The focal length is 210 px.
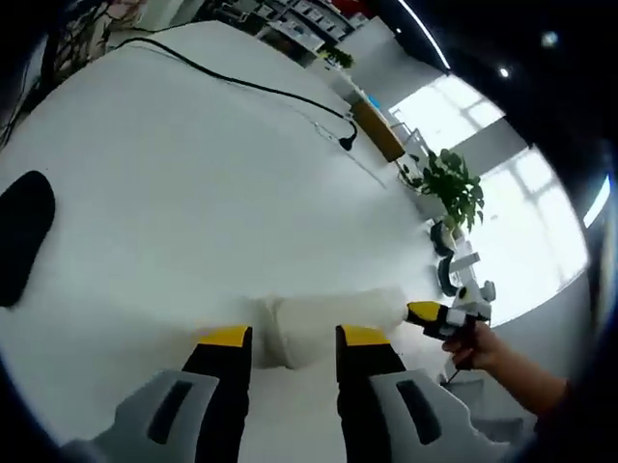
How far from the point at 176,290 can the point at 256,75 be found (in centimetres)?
44.9

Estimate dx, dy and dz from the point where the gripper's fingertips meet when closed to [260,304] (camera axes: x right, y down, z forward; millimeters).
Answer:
(-32, 8, 35)

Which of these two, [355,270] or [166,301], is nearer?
[166,301]

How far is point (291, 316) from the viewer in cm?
16.3

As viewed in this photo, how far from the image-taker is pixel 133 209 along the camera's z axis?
0.115m

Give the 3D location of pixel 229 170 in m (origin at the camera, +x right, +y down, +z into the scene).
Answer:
(-0.075, -0.066, 0.195)

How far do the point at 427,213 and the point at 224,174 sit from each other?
36.69 inches

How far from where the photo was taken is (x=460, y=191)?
2.379ft

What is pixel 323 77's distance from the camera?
7.064 feet

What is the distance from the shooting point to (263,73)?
37.2 cm

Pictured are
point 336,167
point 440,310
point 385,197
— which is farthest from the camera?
point 385,197

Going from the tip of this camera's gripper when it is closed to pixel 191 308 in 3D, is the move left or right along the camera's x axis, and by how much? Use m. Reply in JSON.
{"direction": "left", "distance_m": 0.075}

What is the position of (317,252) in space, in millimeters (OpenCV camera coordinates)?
(18, 21, 234)

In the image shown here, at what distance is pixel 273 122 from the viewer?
0.965 feet

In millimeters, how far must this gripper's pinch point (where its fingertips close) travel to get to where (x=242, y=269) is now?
64

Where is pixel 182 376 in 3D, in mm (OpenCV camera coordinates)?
(-45, 55, 54)

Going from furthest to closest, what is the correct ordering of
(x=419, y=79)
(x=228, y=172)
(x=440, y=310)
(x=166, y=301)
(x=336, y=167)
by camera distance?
(x=419, y=79) → (x=336, y=167) → (x=440, y=310) → (x=228, y=172) → (x=166, y=301)

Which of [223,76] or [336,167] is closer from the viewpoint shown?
[223,76]

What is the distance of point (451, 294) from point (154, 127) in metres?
0.933

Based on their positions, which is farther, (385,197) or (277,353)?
(385,197)

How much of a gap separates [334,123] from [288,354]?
56.0 cm

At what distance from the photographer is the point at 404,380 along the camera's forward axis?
0.053m

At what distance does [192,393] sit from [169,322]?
78 mm

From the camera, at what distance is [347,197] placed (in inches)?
13.69

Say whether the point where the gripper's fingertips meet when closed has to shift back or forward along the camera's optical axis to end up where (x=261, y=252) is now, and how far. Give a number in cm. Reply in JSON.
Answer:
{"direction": "forward", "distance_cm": 5.9}

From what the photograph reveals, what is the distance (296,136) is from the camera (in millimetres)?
324

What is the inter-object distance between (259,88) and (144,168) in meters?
0.270
